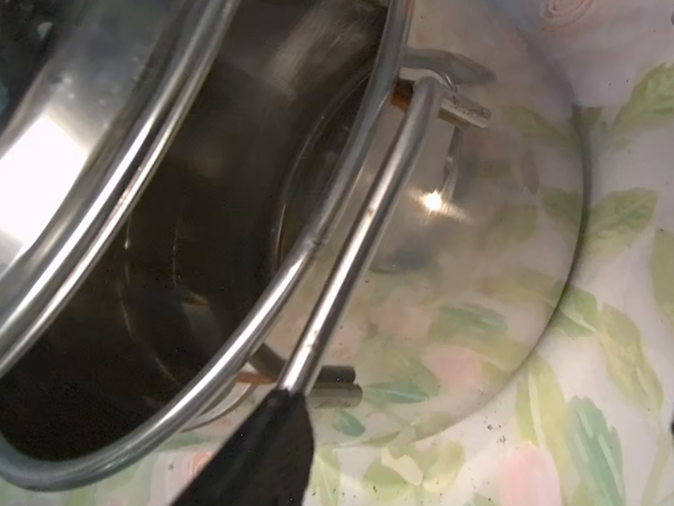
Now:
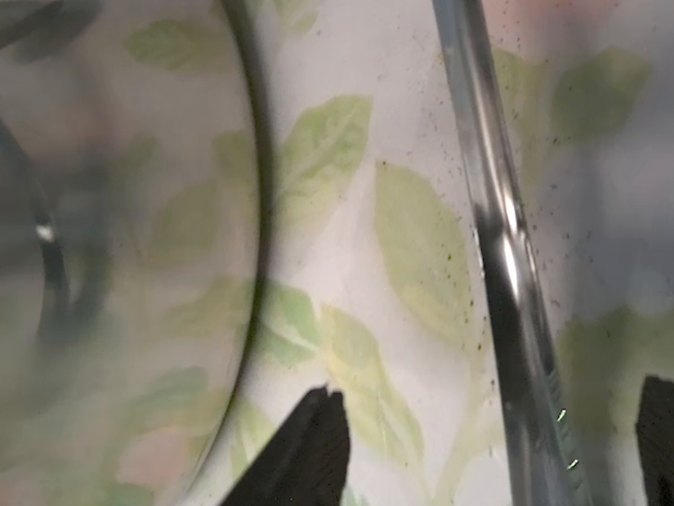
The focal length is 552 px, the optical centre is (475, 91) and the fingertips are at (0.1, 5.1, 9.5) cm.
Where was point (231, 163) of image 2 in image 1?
[561, 208]
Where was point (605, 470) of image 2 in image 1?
out of view
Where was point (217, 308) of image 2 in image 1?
[527, 290]
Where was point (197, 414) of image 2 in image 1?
[492, 349]
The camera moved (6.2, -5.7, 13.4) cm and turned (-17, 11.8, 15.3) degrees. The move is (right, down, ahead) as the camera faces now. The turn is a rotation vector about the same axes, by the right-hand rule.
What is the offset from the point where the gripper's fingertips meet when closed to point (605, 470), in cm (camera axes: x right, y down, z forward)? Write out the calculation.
Match in image 1: out of view, so can't triangulate
Depth ≈ 12.3 cm
Right of the camera ≈ 2.9 cm
Down from the camera ≈ 7.9 cm
From the fingertips = (right, down, depth) - fingertips = (2.9, 7.9, 12.3) - (0.1, 5.1, 9.5) = (2.8, 2.8, 2.8) cm
Between the fingers? no
